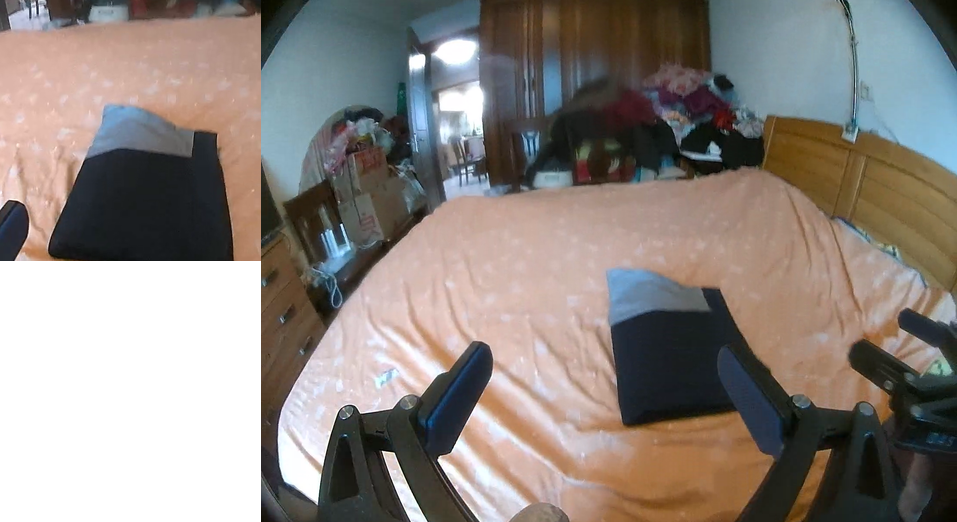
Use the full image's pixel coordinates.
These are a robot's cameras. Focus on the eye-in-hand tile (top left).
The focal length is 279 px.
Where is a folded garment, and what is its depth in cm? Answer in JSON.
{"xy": [151, 202], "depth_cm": 42.7}
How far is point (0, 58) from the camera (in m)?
1.01
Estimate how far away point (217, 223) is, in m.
0.39
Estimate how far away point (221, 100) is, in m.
0.69
